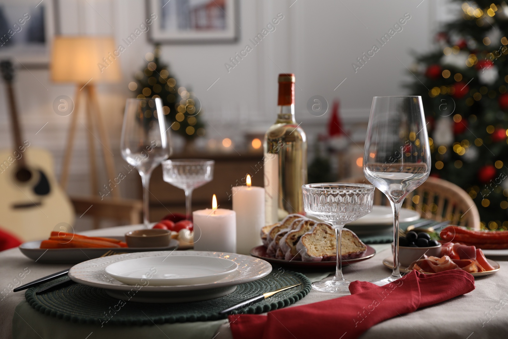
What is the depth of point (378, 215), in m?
1.281
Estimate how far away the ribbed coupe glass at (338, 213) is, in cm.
81.3
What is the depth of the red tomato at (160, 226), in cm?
119.8
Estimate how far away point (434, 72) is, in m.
3.223
